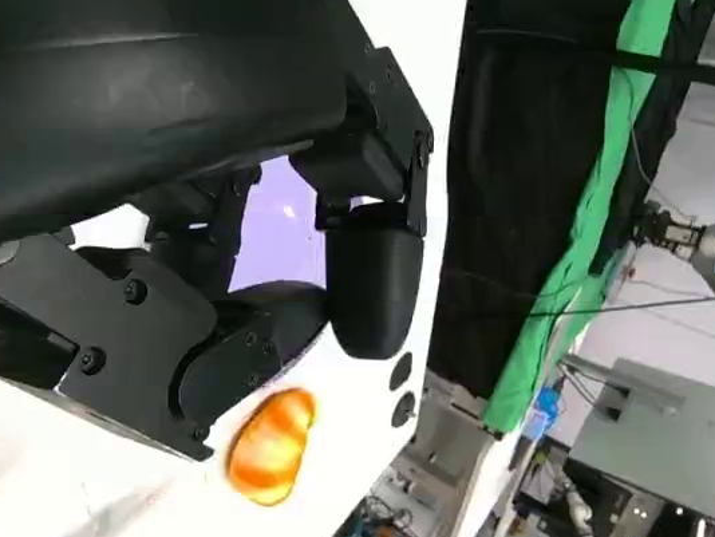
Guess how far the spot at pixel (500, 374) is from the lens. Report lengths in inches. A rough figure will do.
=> 40 inches
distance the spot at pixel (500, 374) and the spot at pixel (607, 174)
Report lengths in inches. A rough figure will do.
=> 16 inches
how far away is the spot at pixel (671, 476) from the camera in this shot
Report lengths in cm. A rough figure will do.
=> 116 centimeters
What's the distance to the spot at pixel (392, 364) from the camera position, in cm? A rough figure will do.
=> 66 centimeters
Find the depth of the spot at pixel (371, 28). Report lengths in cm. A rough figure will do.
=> 40 centimeters
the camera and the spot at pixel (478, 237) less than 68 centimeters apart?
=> no
